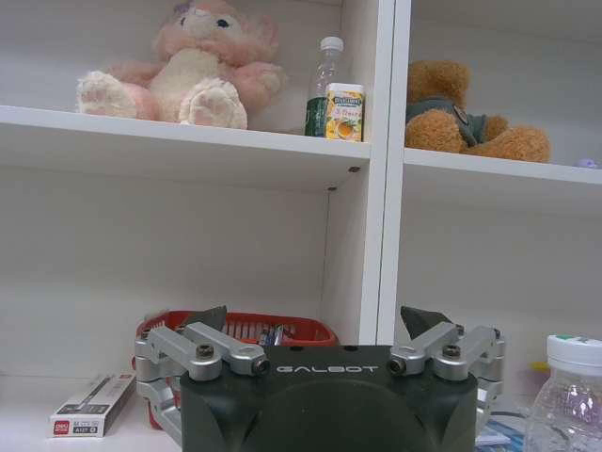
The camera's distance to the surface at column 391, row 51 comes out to 407 millimeters.
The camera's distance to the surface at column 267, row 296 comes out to 605 millimeters.
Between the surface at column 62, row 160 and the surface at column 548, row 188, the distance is 652 millimeters.
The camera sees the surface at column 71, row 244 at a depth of 578 millimeters.
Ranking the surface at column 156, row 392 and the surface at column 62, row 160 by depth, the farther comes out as the surface at column 62, row 160.
